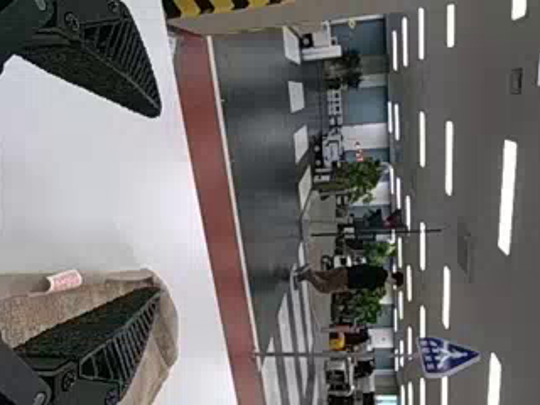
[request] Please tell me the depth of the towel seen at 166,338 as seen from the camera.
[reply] About 0.43 m.
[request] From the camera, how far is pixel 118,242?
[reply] About 0.39 m.
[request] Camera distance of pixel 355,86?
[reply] About 10.78 m.
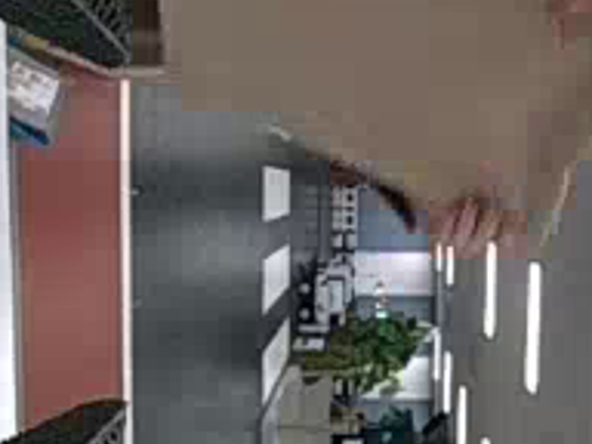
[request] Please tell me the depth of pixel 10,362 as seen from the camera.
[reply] About 0.54 m.
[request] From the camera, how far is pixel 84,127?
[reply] About 2.67 m.
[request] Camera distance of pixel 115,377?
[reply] About 3.03 m.
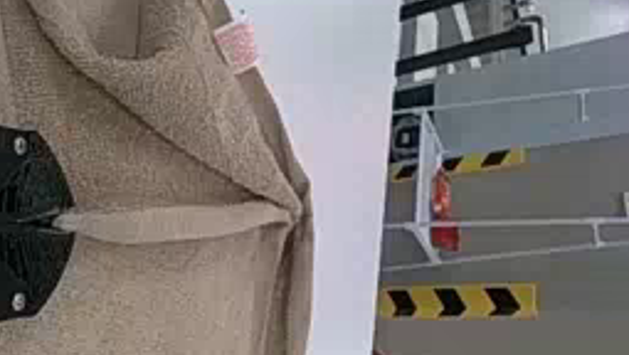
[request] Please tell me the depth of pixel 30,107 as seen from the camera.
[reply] About 0.20 m.
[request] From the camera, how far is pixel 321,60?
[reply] About 0.48 m.
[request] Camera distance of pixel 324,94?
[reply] About 0.47 m.
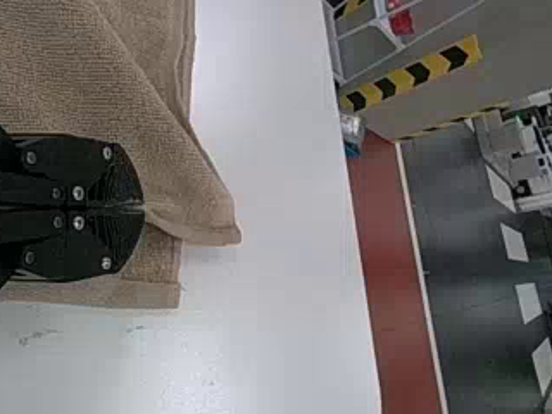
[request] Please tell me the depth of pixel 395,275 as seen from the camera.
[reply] About 2.47 m.
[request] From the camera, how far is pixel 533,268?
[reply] About 7.22 m.
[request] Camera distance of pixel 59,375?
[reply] About 0.18 m.
